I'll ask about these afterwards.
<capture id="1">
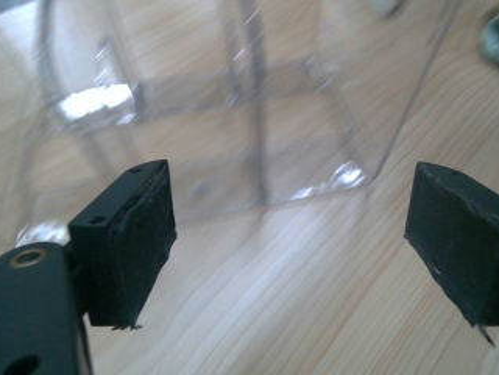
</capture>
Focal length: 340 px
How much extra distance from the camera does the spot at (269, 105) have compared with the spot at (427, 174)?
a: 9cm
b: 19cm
b
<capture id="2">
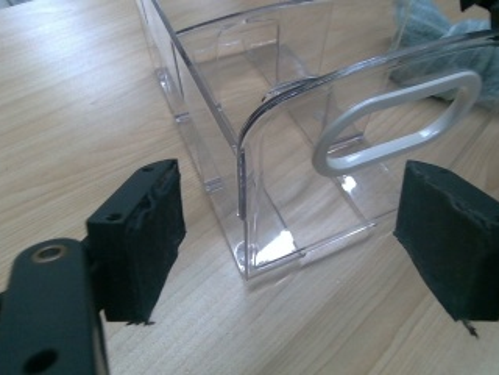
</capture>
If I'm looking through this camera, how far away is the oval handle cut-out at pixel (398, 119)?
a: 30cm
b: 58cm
a
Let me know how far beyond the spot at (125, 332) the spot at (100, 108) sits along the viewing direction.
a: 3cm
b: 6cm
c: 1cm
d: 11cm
d
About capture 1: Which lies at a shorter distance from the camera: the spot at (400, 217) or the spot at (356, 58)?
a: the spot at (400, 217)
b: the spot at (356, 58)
a
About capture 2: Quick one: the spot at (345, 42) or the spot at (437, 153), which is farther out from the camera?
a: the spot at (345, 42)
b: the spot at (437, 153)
a
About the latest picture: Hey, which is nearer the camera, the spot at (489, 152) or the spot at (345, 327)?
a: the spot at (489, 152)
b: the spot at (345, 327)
b
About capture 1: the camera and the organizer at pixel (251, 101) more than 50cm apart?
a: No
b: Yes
a
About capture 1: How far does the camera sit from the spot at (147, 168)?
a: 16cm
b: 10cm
b
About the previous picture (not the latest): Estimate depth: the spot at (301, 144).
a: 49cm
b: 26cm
b
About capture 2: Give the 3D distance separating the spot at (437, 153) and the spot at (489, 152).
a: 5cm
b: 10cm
a
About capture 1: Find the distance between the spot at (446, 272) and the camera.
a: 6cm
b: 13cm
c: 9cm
c
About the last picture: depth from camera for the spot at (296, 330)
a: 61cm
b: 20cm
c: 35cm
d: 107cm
b
